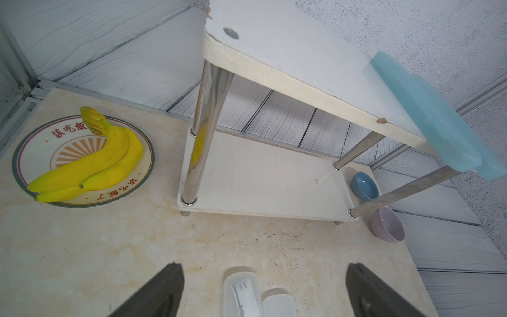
In the pointing direction, the distance still to close between the jaws and the banana at (104,180) is 20.0 centimeters.
Seen from the wrist camera, the banana at (104,180) is offset from the fingertips by 26.5 centimeters to the left.
